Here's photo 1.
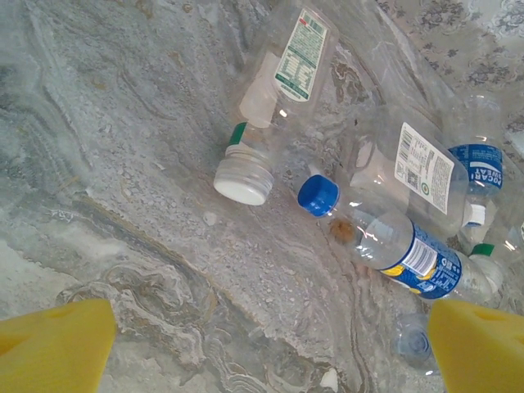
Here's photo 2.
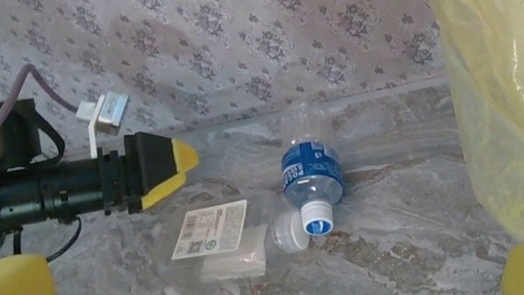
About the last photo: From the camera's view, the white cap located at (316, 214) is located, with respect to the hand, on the right.
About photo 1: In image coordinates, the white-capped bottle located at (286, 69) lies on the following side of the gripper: right.
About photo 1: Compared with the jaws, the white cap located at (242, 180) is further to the left in the image.
